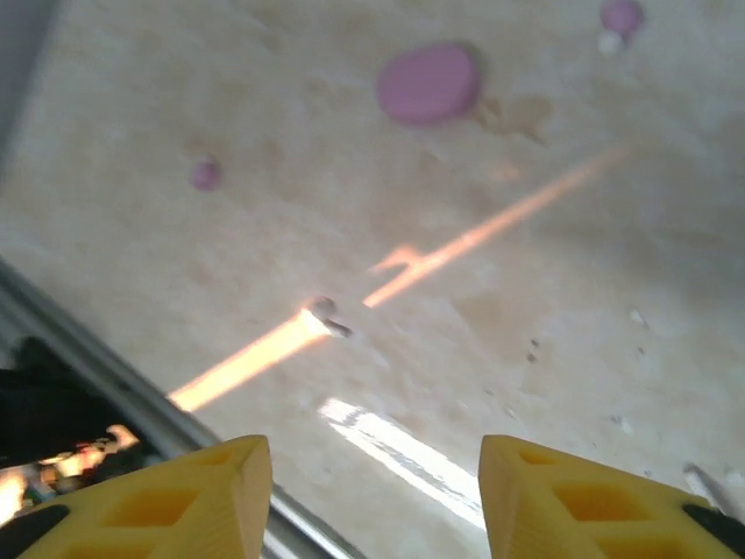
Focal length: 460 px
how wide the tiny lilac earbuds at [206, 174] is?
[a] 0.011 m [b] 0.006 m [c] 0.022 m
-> c
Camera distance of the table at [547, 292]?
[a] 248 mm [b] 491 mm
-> a
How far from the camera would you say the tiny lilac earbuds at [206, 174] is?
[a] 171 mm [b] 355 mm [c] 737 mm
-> b
